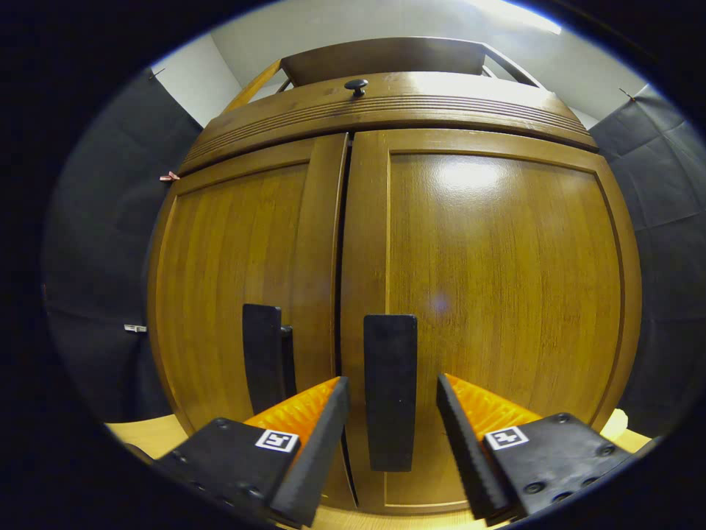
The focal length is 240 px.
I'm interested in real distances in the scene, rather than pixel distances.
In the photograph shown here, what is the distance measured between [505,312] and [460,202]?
9.8 centimetres

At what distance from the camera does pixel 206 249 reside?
21.7cm

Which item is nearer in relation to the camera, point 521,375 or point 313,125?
point 521,375

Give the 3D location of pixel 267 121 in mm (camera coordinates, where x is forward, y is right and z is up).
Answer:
(235, -117, 203)

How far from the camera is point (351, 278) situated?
168 mm

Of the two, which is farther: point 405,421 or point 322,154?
point 322,154

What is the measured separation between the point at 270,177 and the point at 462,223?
182 mm

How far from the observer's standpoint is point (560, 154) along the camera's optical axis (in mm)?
136

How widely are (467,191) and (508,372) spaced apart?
0.521 feet

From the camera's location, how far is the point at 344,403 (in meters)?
0.123

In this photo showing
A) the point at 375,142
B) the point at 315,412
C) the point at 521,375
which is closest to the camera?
the point at 315,412

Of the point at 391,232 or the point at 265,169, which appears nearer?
the point at 391,232

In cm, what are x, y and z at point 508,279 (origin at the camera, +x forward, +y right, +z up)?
(13.9, 10.8, -1.1)

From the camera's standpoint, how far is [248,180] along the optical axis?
0.713 ft

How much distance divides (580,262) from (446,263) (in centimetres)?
11.7

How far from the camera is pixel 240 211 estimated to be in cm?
21.2

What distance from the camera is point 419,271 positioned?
0.516 ft

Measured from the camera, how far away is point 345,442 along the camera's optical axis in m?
0.149

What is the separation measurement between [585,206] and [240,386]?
0.374m

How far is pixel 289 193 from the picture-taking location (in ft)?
0.656

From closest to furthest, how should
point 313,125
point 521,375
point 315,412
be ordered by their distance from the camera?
point 315,412
point 521,375
point 313,125

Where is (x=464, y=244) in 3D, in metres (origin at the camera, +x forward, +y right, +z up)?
(0.152, 0.078, 0.017)

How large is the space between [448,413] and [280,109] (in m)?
0.381
